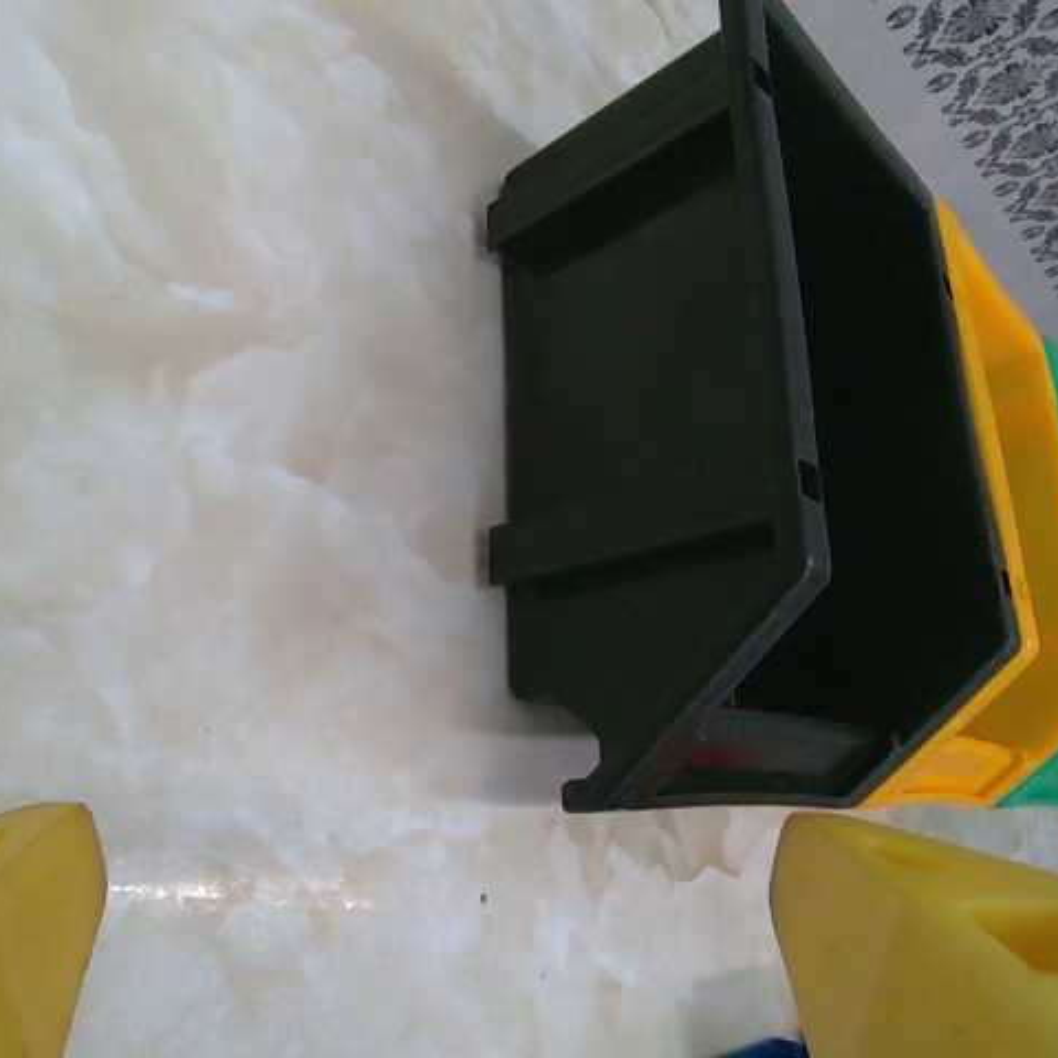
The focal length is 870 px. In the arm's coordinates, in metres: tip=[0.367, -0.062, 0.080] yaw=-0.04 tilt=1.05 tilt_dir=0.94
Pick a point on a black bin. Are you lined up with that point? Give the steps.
Black bin: at (666, 422)
Where the gripper would land if lowered vertically: (149, 849)
Gap right in the picture ≈ 0.077 m
Gap up in the picture ≈ 0.085 m
Picture right, in the arm's axes = (cos(yaw), sin(yaw)) = (cos(-0.04), sin(-0.04)) = (0.999, -0.040)
Picture up, in the arm's axes = (-sin(yaw), cos(yaw)) = (0.040, 0.999)
Move = gap right * picture right + gap up * picture up = 0.077 * (0.999, -0.040) + 0.085 * (0.040, 0.999) = (0.080, 0.082) m
New position = tip + move = (0.367, -0.062) + (0.080, 0.082) = (0.447, 0.020) m
Length of the move = sqrt(0.080^2 + 0.082^2) = 0.115 m
Lined up (within 0.02 m)? 0.115 >= 0.02, so no
